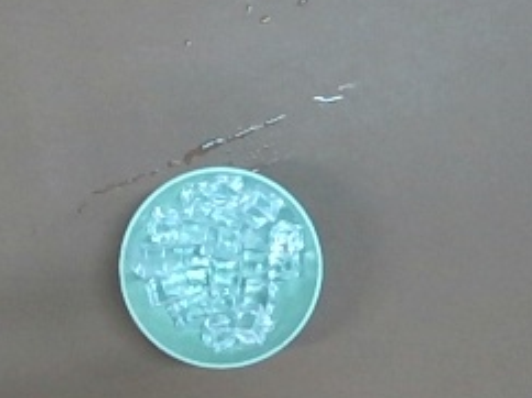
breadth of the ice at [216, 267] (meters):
0.101
